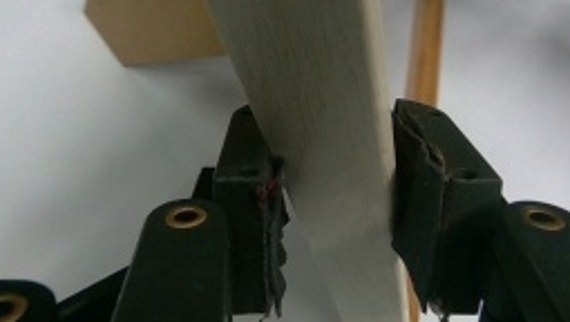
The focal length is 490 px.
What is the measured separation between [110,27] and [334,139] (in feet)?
0.678

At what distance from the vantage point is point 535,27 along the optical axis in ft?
1.162

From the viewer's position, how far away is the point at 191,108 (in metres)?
0.264

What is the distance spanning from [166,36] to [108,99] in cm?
4.6

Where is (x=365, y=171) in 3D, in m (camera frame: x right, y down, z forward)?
(0.015, 0.002, 0.088)

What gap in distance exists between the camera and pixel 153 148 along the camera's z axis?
0.811 ft

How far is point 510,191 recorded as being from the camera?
0.276m

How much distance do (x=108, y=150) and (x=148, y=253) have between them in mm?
190

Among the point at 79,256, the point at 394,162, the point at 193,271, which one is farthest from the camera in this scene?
the point at 79,256

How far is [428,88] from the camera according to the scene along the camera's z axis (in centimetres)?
27.6

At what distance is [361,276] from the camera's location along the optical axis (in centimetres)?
12.9

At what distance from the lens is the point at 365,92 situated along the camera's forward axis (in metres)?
0.074

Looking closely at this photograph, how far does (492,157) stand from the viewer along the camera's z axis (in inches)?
11.25

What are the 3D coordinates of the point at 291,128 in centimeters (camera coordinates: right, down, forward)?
(0.1, -0.6, 8.4)

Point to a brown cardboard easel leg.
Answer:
[153, 1]

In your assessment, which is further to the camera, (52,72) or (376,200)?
(52,72)

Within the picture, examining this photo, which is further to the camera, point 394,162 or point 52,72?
point 52,72

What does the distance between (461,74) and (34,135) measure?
0.255 meters
